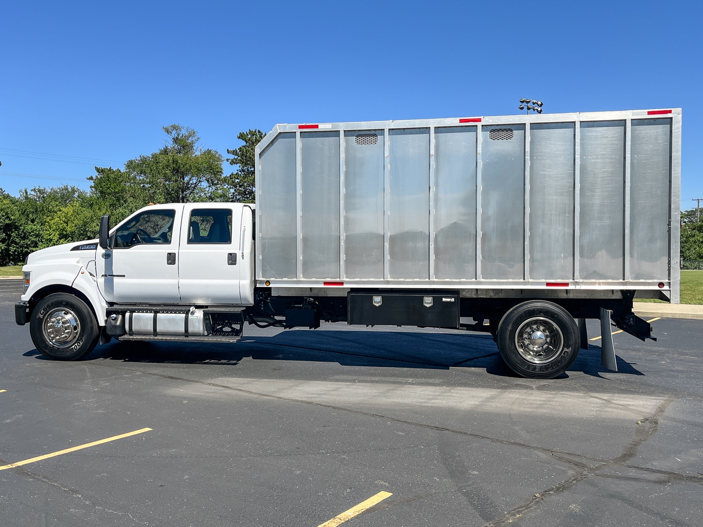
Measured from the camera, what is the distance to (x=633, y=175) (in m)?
7.89

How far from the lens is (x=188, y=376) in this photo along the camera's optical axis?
27.6 ft

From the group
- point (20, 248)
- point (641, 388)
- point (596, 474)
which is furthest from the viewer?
point (20, 248)

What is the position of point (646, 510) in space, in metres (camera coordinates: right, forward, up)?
(2.06, 4.09, -1.73)

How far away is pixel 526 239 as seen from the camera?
8109mm

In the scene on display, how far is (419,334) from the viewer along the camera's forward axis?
12.2m

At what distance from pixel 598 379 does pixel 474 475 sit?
4331mm

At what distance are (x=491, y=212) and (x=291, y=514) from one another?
17.6ft

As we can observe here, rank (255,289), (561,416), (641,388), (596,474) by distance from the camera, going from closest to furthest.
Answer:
(596,474), (561,416), (641,388), (255,289)

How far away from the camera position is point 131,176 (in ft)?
260

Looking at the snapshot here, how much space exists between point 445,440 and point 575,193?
164 inches

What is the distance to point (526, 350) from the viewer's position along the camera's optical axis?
327 inches

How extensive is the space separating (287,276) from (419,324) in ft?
6.87

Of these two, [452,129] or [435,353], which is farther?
[435,353]

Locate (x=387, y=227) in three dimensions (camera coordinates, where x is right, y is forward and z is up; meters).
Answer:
(0.51, 8.41, 0.52)

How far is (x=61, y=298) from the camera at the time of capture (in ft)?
30.5

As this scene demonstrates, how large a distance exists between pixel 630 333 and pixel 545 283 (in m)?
1.42

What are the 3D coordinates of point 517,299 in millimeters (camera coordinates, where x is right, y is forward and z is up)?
(2408, 8469, -527)

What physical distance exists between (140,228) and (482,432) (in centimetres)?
628

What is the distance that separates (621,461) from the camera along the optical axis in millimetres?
5035

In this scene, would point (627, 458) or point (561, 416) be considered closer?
point (627, 458)

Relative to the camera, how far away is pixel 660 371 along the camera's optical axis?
871cm

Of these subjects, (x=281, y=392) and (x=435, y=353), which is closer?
(x=281, y=392)
